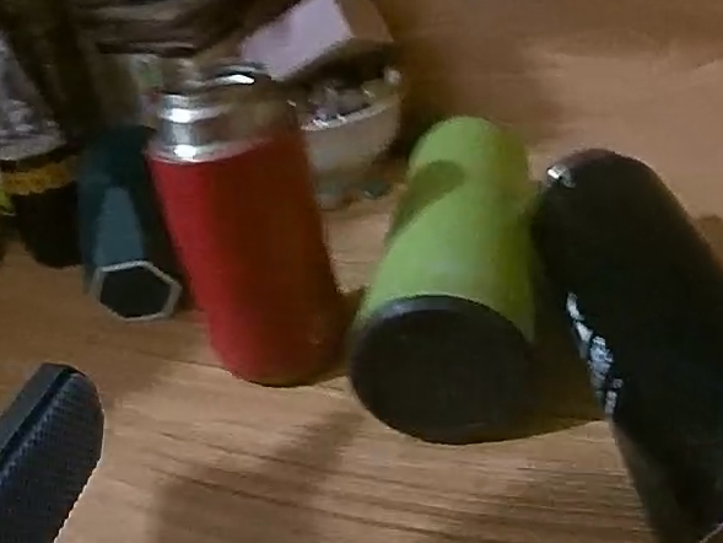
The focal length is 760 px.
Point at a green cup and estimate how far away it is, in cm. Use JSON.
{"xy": [454, 283], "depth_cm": 25.0}
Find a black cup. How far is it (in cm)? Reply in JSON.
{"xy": [657, 356], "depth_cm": 21.3}
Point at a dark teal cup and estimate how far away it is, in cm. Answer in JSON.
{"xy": [123, 234], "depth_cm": 35.4}
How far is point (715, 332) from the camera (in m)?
0.208
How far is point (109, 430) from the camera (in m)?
0.293
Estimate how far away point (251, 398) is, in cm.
30.7
